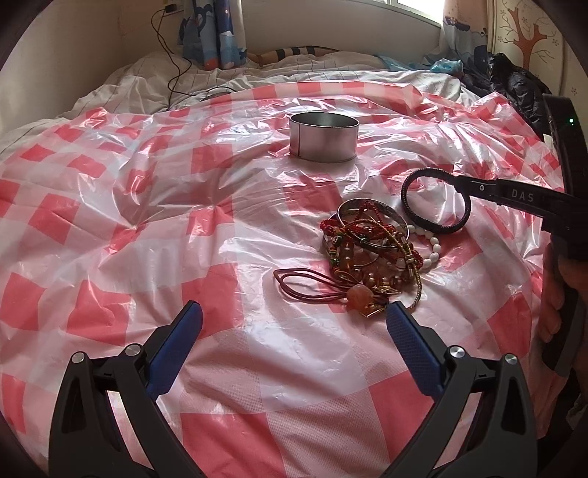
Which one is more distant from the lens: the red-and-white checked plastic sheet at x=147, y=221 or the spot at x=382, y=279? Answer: The red-and-white checked plastic sheet at x=147, y=221
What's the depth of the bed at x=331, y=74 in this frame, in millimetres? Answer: Approx. 615 mm
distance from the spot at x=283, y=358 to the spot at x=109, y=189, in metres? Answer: Approx. 0.307 m
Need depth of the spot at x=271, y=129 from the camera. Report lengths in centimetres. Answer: Approx. 34.5 cm
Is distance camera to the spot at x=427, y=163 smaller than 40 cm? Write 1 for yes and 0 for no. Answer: 1
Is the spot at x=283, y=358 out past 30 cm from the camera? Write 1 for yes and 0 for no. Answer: 0
